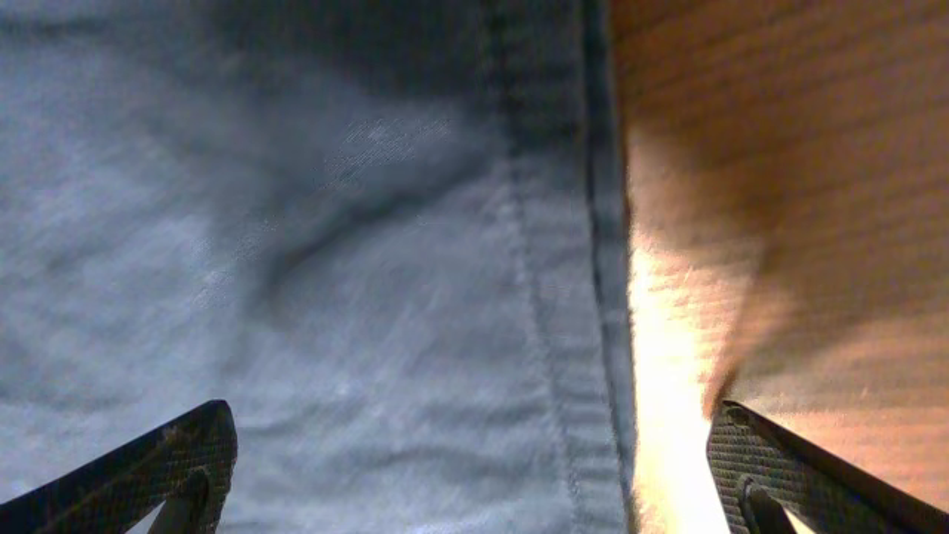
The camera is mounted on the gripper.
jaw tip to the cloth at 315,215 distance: 2 inches.
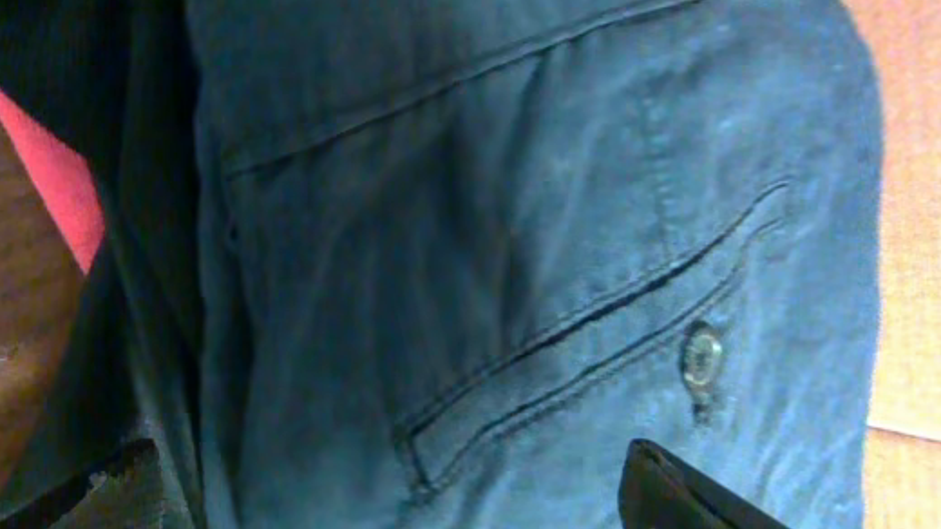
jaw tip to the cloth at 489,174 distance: 2 inches.
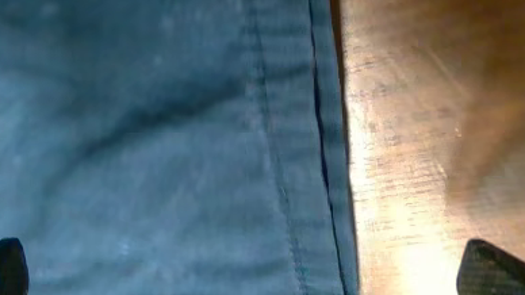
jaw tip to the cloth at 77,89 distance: 2 inches.
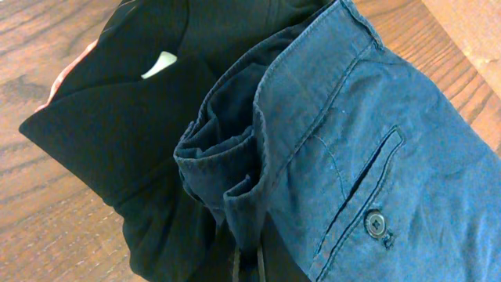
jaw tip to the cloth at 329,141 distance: 4 inches.
